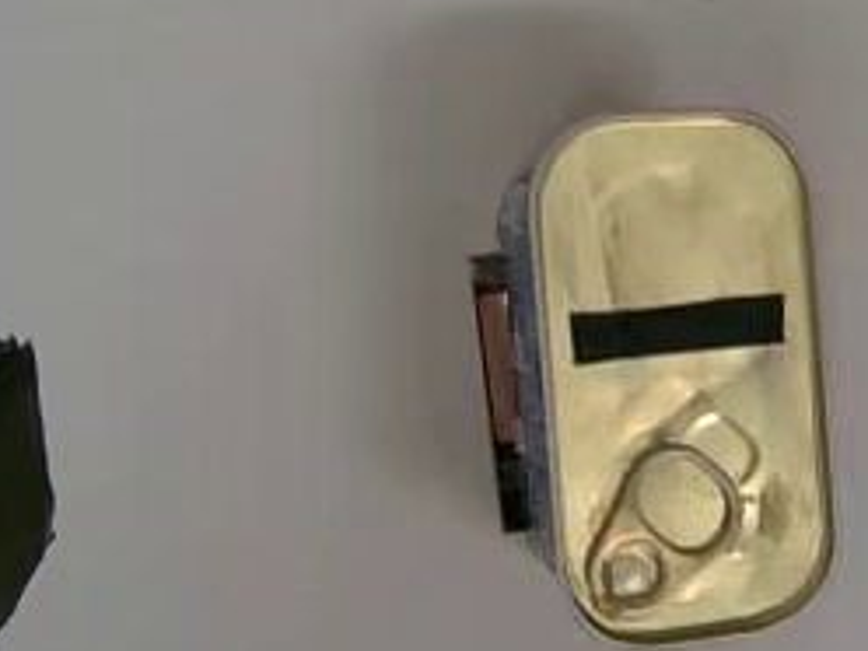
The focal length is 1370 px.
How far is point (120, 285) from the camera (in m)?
0.28
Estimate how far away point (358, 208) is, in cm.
29.1
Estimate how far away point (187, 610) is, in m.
0.28
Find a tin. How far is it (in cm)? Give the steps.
Location: (680, 425)
Edges: (629, 113), (673, 643)
Span in the image = sqrt((673 - 629)^2 + (643 - 113)^2) = 532 px
Physical span ≈ 10.1 cm
Distance = focal length * physical span / span in the image = 1370 * 10.1 / 532 = 26.0 cm
